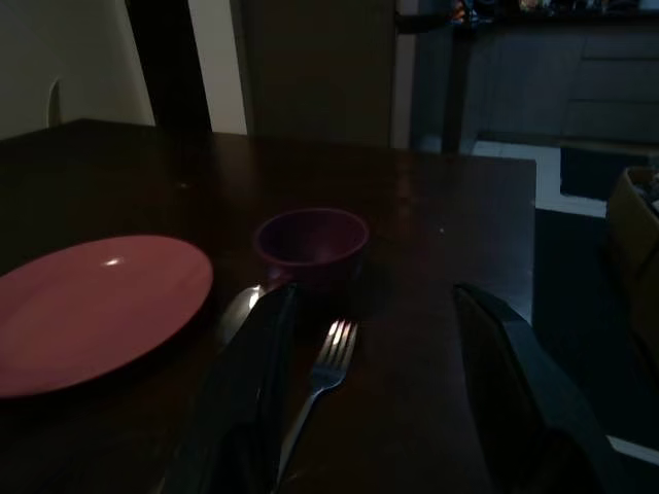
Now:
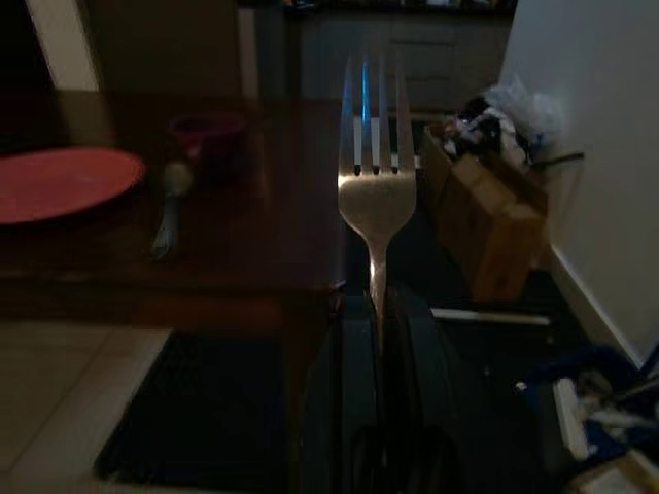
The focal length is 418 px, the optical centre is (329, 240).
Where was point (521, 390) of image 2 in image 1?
out of view
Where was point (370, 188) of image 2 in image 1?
out of view
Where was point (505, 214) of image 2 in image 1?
out of view
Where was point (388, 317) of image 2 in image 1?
on the gripper
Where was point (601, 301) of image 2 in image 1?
out of view
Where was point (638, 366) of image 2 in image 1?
out of view
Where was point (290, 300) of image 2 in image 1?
out of view
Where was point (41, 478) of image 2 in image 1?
out of view
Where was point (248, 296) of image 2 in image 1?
out of view
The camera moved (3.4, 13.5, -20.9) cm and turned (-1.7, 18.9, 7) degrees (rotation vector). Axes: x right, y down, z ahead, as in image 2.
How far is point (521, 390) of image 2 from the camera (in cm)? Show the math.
Match in image 1: out of view, so can't triangulate
Depth by eye ≈ 104.1 cm
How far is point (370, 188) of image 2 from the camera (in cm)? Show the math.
Match in image 1: out of view, so can't triangulate
Depth by eye ≈ 12.2 cm
